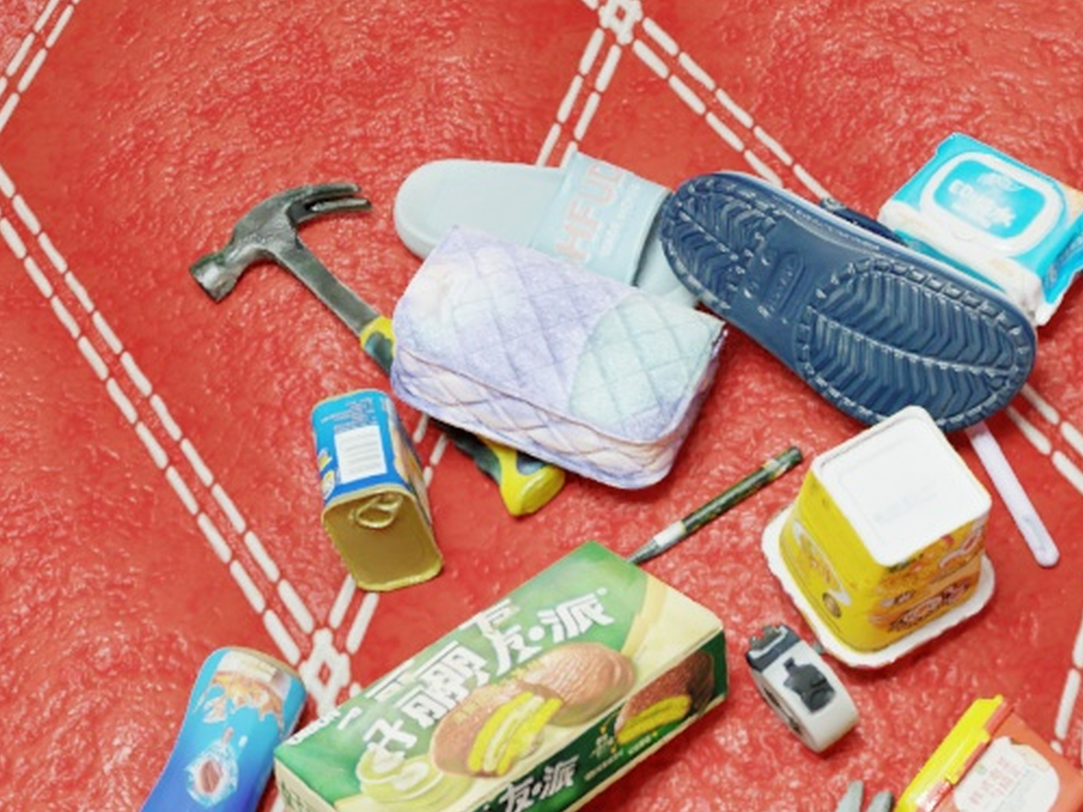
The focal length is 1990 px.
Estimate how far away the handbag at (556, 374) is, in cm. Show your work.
Opposite edges: (398, 304), (696, 415)
Physical span parallel to the image plane: about 19.9 cm
Span in the image = sqrt((696 - 398)^2 + (415 - 304)^2) = 318 px
Distance = focal length * physical span / span in the image = 1990 * 19.9 / 318 = 124.5 cm
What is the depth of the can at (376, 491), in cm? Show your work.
Opposite edges: (350, 392), (391, 591)
Physical span parallel to the image plane: about 12.5 cm
Span in the image = sqrt((391 - 350)^2 + (591 - 392)^2) = 203 px
Distance = focal length * physical span / span in the image = 1990 * 12.5 / 203 = 122.5 cm
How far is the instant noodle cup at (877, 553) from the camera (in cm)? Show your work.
Opposite edges: (789, 595), (982, 483)
Physical span parallel to the image plane: about 12.7 cm
Span in the image = sqrt((982 - 789)^2 + (595 - 483)^2) = 223 px
Distance = focal length * physical span / span in the image = 1990 * 12.7 / 223 = 113.3 cm
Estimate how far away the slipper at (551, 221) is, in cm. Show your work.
Opposite edges: (394, 204), (664, 252)
Physical span parallel to the image plane: about 18.3 cm
Span in the image = sqrt((664 - 394)^2 + (252 - 204)^2) = 274 px
Distance = focal length * physical span / span in the image = 1990 * 18.3 / 274 = 132.9 cm
